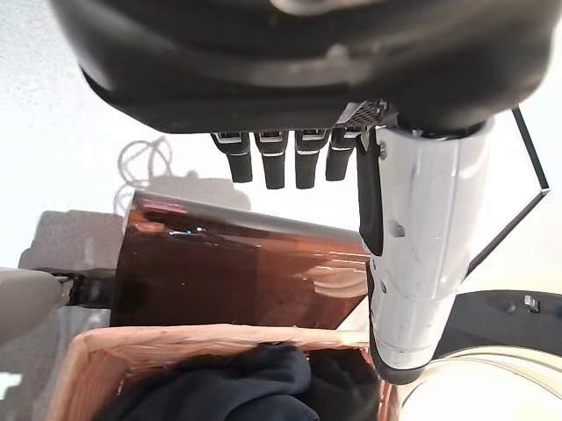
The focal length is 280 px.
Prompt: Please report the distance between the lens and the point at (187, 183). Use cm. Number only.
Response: 46.1

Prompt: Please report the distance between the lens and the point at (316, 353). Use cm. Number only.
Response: 21.5

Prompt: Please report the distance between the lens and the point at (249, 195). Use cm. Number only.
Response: 49.8

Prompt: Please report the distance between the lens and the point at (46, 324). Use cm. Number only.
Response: 37.4

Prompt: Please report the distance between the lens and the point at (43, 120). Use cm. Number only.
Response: 39.5

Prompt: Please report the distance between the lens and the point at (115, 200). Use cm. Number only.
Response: 41.8

